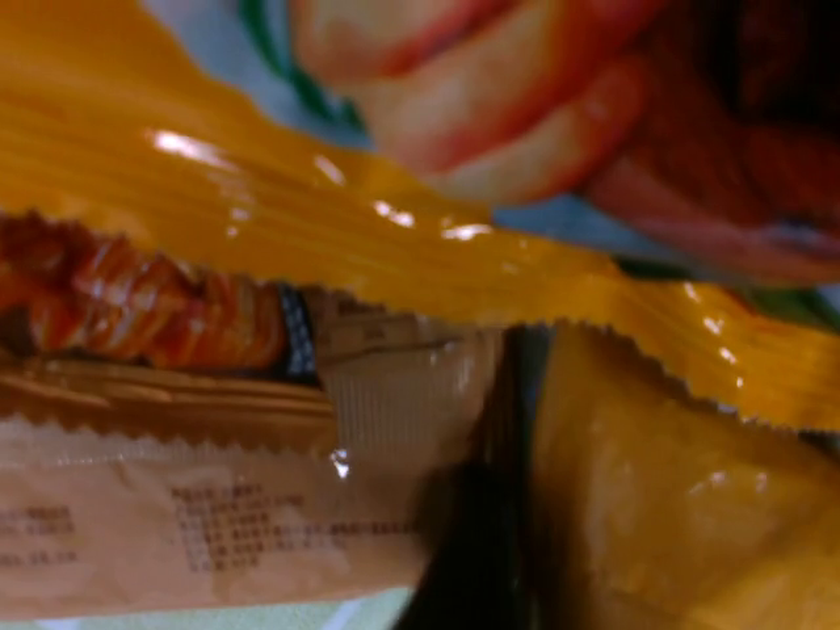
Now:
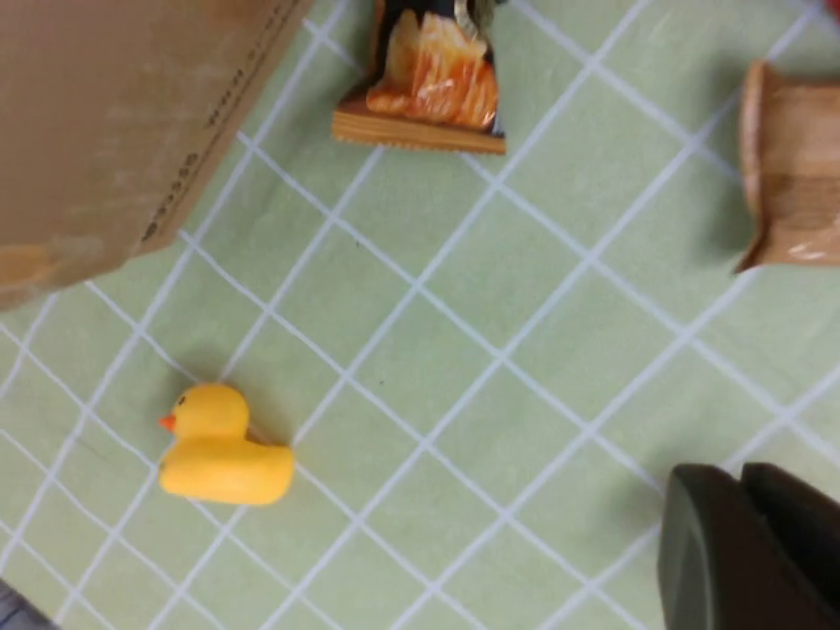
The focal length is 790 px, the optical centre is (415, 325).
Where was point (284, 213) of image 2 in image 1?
out of view
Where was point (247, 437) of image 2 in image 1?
out of view
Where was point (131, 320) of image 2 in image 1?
out of view
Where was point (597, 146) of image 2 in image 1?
out of view
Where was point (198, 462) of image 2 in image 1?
out of view
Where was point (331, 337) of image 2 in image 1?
out of view
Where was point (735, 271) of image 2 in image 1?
out of view
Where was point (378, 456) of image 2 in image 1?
out of view
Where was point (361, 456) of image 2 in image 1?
out of view
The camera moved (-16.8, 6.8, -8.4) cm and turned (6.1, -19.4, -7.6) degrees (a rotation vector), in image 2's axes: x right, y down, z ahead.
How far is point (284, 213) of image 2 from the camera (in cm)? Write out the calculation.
Same point in image 1: out of view, so can't triangulate
Depth: about 30.1 cm
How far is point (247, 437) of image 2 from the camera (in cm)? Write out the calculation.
Same point in image 1: out of view, so can't triangulate
Depth: about 33.1 cm
